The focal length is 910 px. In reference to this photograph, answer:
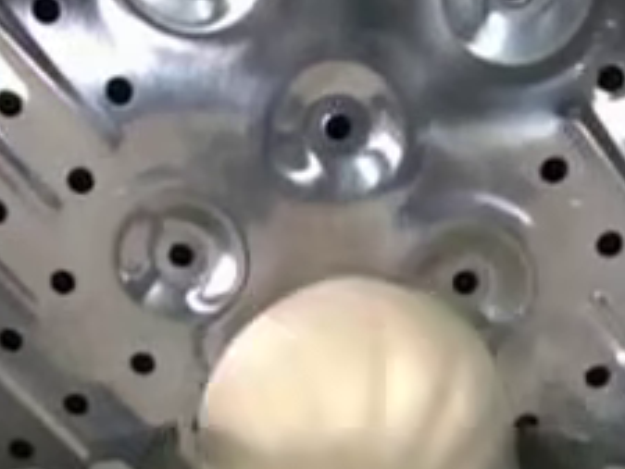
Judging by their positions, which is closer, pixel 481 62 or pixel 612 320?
pixel 481 62

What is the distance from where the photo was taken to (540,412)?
0.797 feet

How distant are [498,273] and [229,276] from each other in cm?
6.8

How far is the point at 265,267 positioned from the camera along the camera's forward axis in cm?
23.1

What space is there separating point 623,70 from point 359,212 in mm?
71

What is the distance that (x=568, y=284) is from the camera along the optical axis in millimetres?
231

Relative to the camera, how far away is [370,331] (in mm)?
230

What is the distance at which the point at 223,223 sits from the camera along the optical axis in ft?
0.748

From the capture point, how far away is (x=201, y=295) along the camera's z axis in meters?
0.235

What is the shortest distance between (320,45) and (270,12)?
1.4cm

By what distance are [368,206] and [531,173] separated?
4.1cm

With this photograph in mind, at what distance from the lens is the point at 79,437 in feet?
0.847

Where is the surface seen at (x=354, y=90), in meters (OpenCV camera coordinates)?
(0.010, -0.034, 0.216)

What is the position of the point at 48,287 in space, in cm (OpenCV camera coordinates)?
(-6.8, 1.4, 23.5)

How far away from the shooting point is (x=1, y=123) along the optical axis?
0.220 m

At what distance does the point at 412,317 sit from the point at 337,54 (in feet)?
0.228

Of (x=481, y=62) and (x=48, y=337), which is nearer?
(x=481, y=62)

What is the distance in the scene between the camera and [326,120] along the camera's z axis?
8.60 inches

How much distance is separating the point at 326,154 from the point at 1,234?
8.5 centimetres

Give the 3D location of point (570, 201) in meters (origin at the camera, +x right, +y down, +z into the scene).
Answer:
(0.064, -0.008, 0.224)
